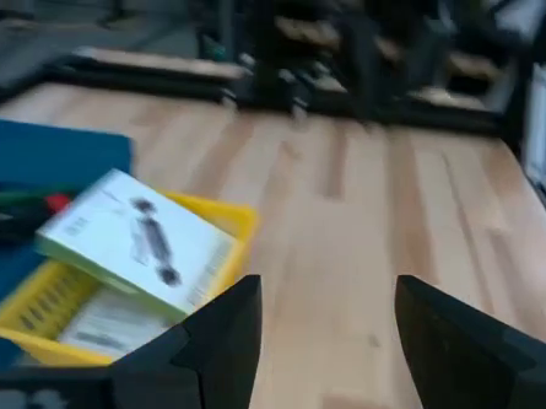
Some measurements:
Operator: To get my fingers lined up with the yellow slotted plastic basket located at <30, 318>, which way and how far do I move sideways? Give it in m. Tell me briefly.
Robot: 0.168 m to the left, approximately.
Operator: To get my fingers lined up with the white-and-green printed card box located at <123, 233>, which way and how far do I move sideways? Give it in m. Tell me briefly.
Robot: 0.129 m to the left, approximately.
Operator: How far is the yellow slotted plastic basket located at <30, 318> in front of your fingers, counting only the gripper's forward direction? Give it in m. Tell me briefly.
Robot: The yellow slotted plastic basket located at <30, 318>: 0.103 m.
